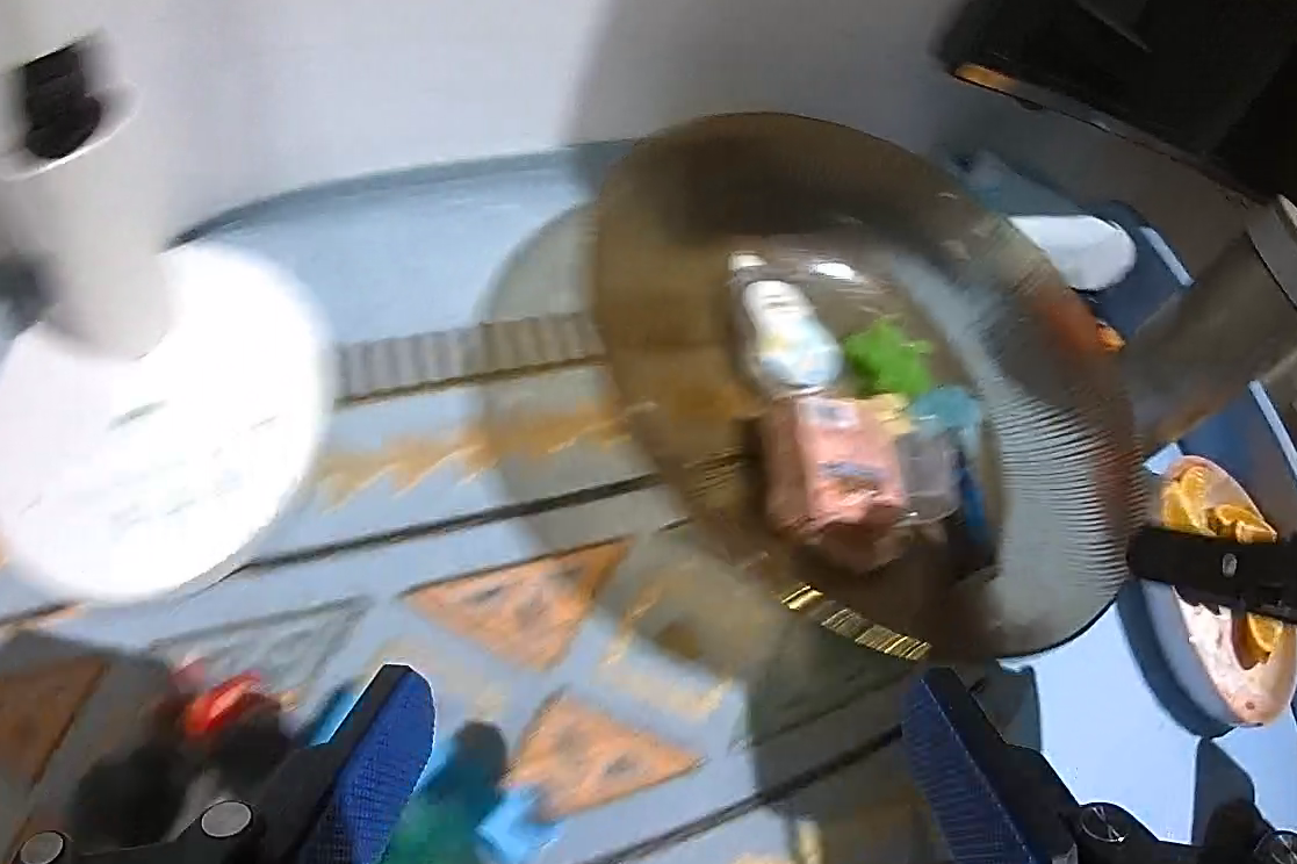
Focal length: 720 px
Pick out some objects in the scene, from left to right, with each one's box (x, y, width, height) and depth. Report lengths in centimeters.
red toy: [180, 672, 94, 69]; 18.1 cm
green toy: [842, 317, 93, 85]; 33.3 cm

